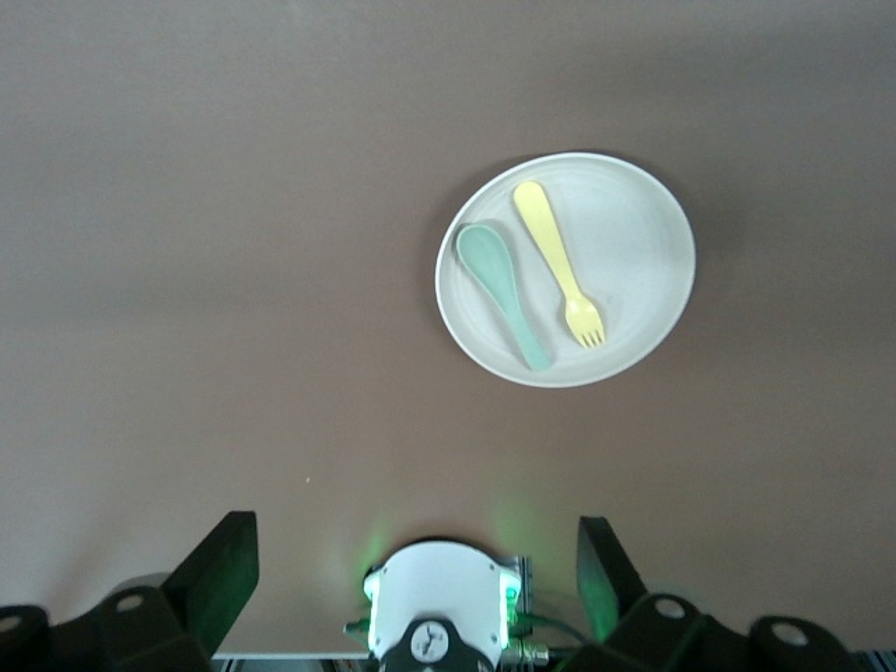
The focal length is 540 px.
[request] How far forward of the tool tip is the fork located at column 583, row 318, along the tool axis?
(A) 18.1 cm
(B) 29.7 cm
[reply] B
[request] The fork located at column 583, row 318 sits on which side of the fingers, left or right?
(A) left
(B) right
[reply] B
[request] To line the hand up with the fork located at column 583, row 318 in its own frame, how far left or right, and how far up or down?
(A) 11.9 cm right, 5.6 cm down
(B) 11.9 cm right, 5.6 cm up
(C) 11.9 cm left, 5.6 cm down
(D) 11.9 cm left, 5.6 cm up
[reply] B
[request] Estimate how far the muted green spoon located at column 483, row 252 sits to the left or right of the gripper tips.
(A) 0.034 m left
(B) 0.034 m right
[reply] B
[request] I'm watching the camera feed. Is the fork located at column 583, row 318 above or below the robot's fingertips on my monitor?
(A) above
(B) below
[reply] A
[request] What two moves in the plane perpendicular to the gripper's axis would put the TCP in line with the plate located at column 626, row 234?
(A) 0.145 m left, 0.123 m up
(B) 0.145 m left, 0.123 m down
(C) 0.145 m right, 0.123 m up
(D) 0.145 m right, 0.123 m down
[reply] C
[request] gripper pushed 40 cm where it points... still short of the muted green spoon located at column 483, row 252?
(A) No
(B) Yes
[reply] A
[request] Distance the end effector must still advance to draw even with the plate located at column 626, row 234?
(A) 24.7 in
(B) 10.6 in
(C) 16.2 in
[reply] B
